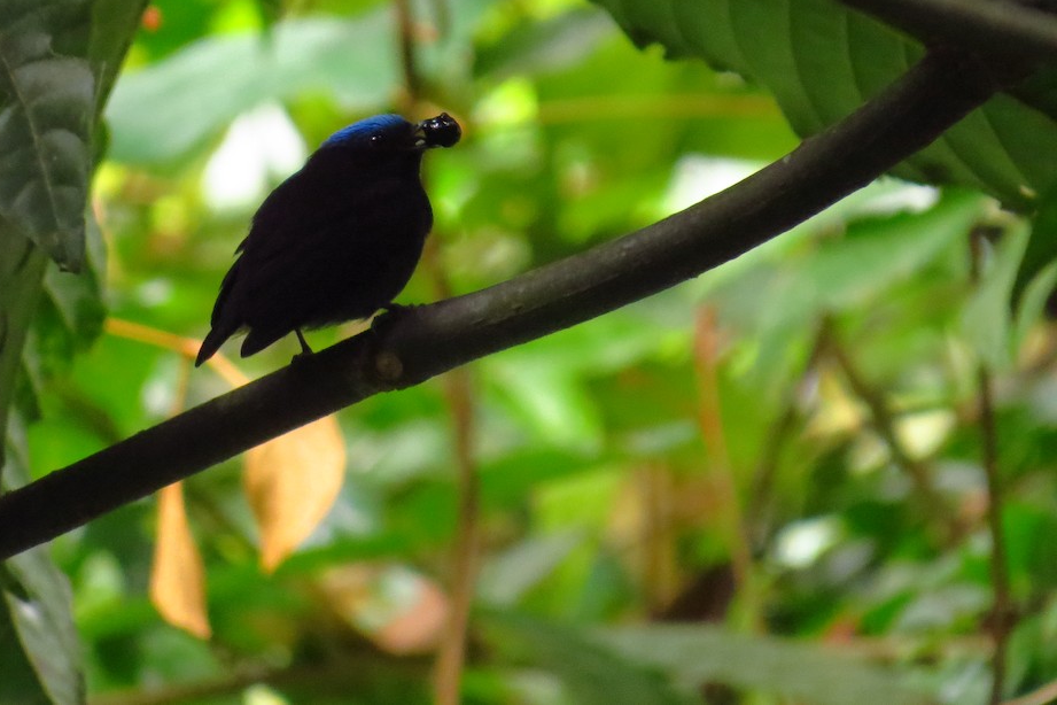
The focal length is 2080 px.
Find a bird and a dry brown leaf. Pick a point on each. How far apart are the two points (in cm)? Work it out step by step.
Bird: at (332, 237), depth ≈ 53.0 cm
Dry brown leaf: at (177, 567), depth ≈ 63.7 cm
Difference across the image ≈ 10.9 cm
Depth difference = 63.7 - 53.0 = 10.7 cm
Distance = sqrt(difference across the image^2 + depth difference^2) = sqrt(10.9^2 + 10.7^2) = 15.3 cm
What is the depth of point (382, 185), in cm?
53.8
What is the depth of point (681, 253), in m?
0.430
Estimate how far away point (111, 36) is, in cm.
53.6
